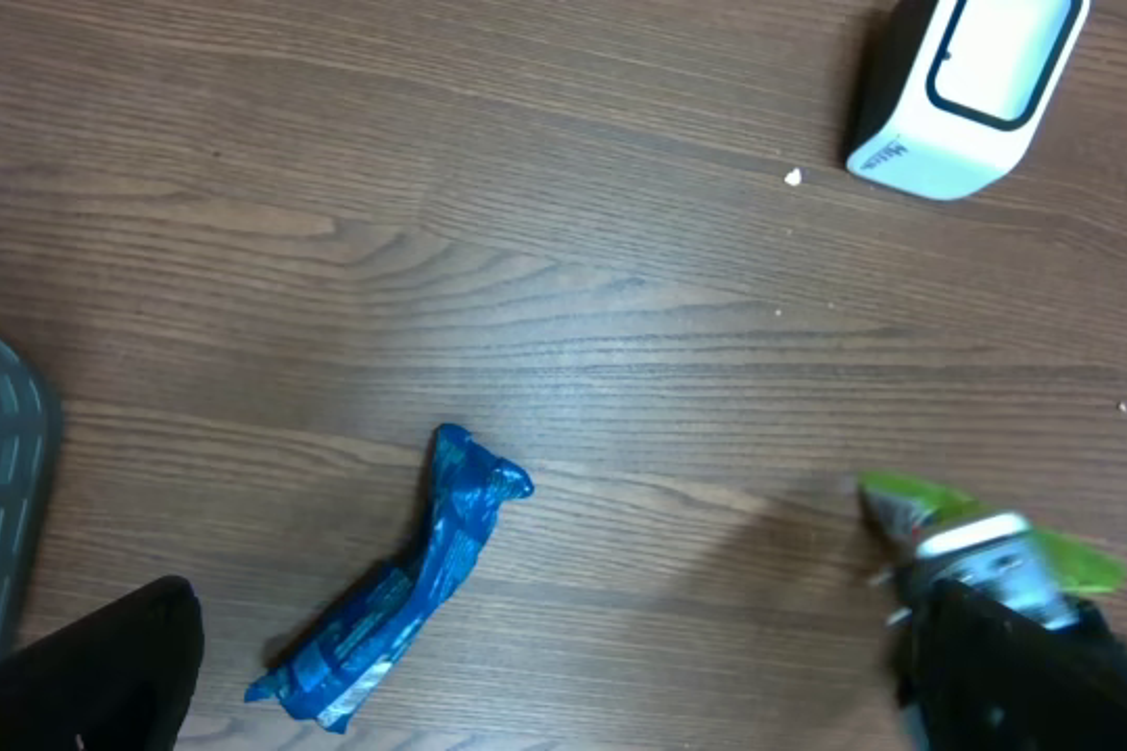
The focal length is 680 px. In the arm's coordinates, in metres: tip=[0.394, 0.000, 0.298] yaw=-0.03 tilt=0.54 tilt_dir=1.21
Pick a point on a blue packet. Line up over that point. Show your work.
Blue packet: pixel (328, 674)
Where the gripper would land: (448, 463)
Error right in the picture: about -0.059 m
Error up in the picture: about -0.106 m
Picture right, in the arm's axes = (cos(yaw), sin(yaw)) = (cos(-0.03), sin(-0.03)) = (1.000, -0.030)
Picture up, in the arm's axes = (-sin(yaw), cos(yaw)) = (0.030, 1.000)
Move = error right * picture right + error up * picture up = -0.059 * (1.000, -0.030) + (-0.106) * (0.030, 1.000) = (-0.062, -0.104) m
Goal = tip + move = (0.394, 0.000) + (-0.062, -0.104) = (0.332, -0.104) m
Distance to move = sqrt((-0.062)^2 + (-0.104)^2) = 0.121 m
Lined up already (within 0.02 m)? 0.121 >= 0.02, so no
